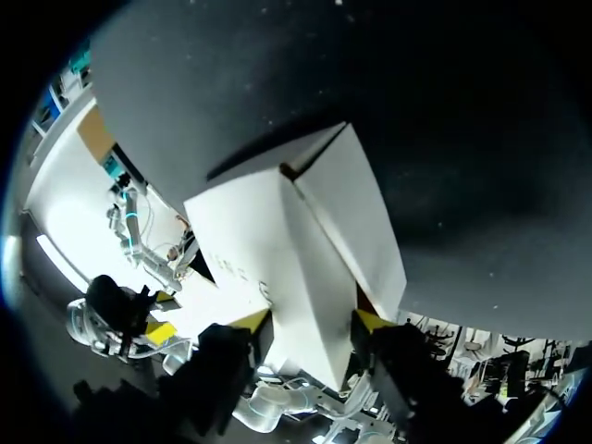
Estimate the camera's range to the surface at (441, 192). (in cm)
6.9 cm.
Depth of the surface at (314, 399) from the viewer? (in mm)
681 mm.
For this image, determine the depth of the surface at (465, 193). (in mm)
61 mm.
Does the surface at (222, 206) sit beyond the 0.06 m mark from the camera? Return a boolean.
True
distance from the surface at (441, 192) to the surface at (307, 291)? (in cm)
7.2 cm.
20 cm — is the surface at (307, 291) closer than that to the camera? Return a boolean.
True
